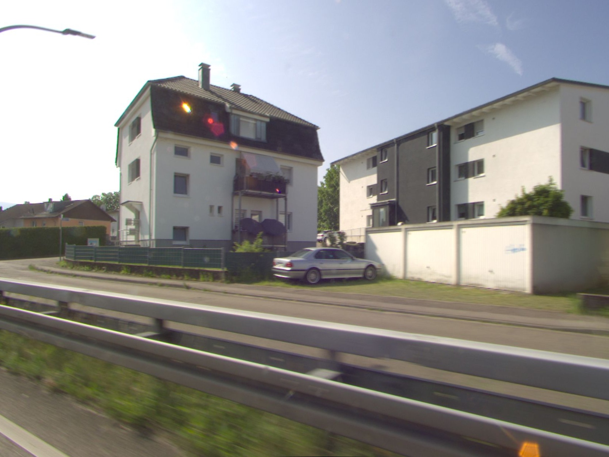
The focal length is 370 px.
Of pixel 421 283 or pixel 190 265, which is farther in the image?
pixel 190 265

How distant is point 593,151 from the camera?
72.7ft

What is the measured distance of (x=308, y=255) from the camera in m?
15.2

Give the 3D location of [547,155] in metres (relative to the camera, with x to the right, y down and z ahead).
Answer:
(14.18, -4.09, 21.27)

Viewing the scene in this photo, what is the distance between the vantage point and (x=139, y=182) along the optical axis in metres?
25.6

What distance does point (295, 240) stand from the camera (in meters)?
27.9

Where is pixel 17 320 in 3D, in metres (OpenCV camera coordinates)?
(-3.56, 1.11, 4.79)

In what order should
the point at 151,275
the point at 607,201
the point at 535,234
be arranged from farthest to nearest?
the point at 607,201 > the point at 151,275 > the point at 535,234

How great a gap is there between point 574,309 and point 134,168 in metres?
26.7

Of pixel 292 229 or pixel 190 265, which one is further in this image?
pixel 292 229

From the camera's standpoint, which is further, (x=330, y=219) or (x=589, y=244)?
(x=330, y=219)

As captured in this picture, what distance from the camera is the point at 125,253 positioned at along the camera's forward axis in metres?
19.8

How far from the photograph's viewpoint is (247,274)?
16.0 meters

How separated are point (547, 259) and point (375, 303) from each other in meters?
6.10

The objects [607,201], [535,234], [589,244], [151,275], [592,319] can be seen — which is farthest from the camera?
[607,201]

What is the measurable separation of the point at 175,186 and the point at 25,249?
21.5 metres

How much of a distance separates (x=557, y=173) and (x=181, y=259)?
2077 centimetres

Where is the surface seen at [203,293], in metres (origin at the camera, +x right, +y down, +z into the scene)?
(-3.50, 2.17, 13.14)

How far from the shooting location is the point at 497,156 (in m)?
24.2

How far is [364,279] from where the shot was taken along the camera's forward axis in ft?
53.8

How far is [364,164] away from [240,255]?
24.4 metres

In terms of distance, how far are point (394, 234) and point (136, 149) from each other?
62.5 feet

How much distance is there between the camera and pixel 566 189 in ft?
67.8
